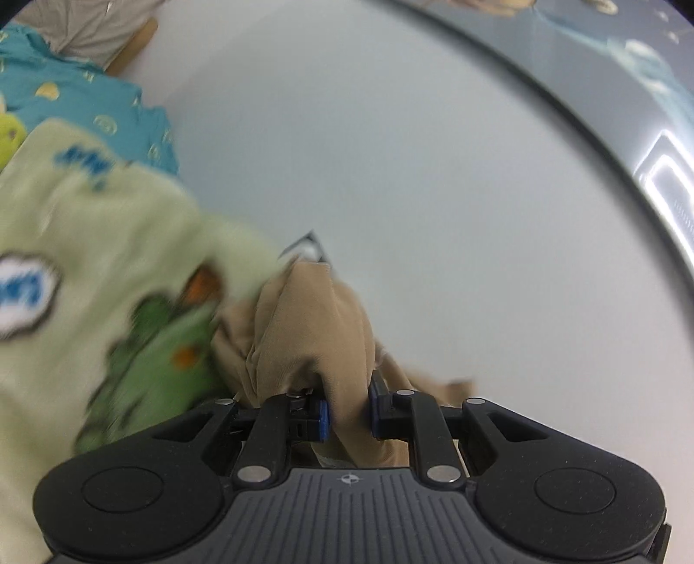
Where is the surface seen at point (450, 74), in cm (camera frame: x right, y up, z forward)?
(17.4, 39.8, 44.0)

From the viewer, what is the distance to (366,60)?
1.689ft

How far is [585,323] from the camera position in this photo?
31.8cm

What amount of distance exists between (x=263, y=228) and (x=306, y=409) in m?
0.48

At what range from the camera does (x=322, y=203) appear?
491mm

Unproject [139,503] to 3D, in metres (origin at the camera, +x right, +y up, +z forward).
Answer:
(-0.040, -0.038, 0.042)

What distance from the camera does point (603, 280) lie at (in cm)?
31.4

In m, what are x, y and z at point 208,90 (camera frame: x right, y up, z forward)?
(-0.413, 0.617, 0.725)

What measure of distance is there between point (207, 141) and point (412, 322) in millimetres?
648

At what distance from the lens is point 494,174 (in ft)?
1.28

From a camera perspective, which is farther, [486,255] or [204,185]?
[204,185]

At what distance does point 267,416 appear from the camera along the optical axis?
87 mm

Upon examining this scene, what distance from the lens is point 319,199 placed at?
495 mm

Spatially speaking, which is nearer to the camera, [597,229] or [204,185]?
[597,229]

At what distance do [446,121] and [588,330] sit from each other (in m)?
0.36

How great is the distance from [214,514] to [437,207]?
0.43m

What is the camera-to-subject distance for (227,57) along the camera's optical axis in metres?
0.73

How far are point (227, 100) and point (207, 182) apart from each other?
0.27 metres

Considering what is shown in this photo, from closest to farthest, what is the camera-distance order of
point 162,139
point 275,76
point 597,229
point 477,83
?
point 597,229 < point 477,83 < point 275,76 < point 162,139

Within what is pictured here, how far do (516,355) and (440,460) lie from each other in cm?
34.0

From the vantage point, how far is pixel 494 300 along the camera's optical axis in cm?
37.2

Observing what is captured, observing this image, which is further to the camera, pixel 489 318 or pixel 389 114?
pixel 389 114

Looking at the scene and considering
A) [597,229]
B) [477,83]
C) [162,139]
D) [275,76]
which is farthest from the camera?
[162,139]
